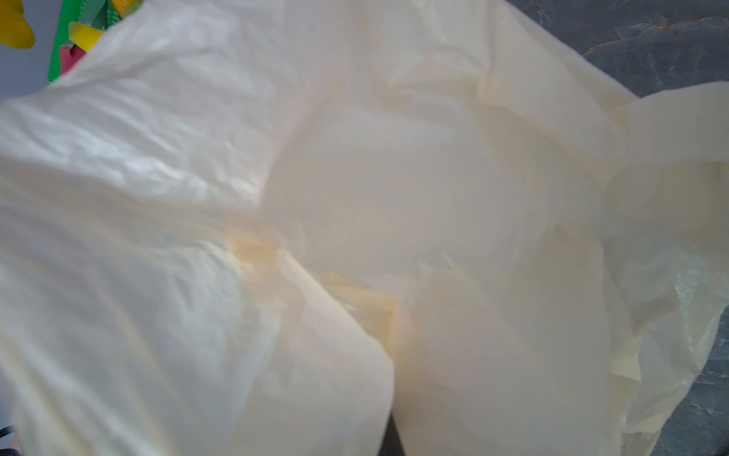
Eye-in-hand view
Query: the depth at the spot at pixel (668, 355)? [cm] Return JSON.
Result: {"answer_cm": 17.9}
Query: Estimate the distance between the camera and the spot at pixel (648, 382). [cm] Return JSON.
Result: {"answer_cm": 18.0}
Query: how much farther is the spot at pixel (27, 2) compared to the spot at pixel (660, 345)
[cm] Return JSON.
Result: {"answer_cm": 30.0}
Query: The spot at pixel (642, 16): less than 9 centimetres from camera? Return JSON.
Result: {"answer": false}
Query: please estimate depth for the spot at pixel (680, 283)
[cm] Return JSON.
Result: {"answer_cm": 17.7}
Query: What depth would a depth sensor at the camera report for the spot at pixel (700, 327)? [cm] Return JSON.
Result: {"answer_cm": 17.4}
